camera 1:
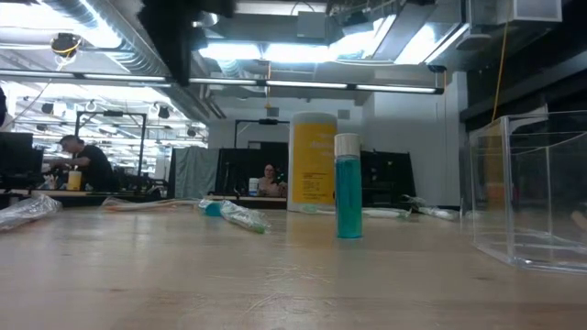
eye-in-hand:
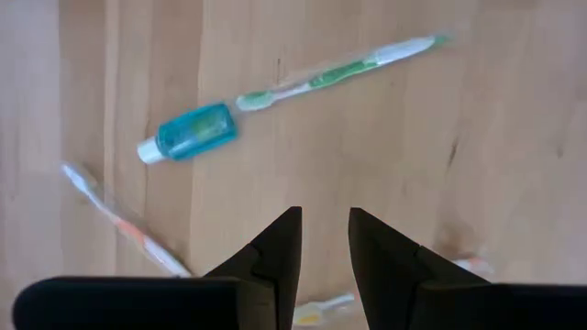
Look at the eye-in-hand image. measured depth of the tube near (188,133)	26.3 cm
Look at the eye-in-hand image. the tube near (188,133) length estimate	9.4 cm
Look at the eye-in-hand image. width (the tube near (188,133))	3.8 cm
